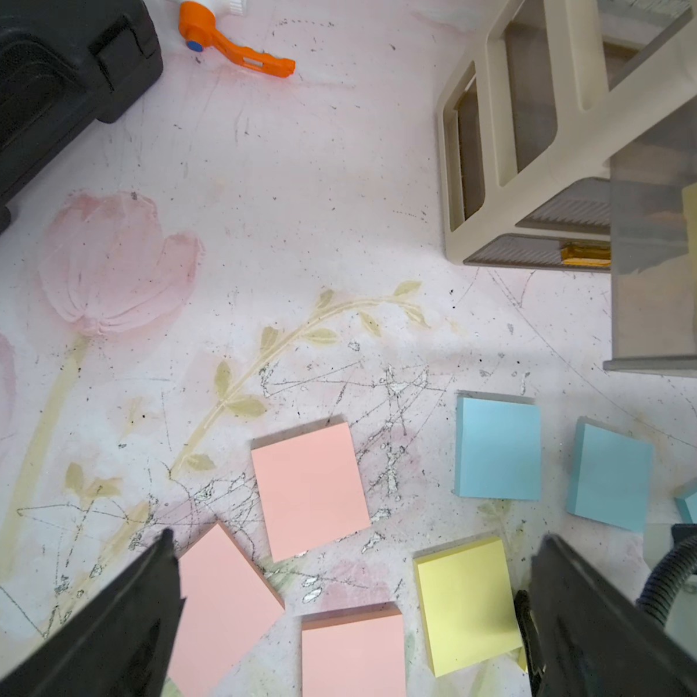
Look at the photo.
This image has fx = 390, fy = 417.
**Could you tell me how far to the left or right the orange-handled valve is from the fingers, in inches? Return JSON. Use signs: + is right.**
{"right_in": -5}

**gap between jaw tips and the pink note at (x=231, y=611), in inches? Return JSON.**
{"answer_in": 9}

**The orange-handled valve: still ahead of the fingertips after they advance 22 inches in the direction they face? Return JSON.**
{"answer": false}

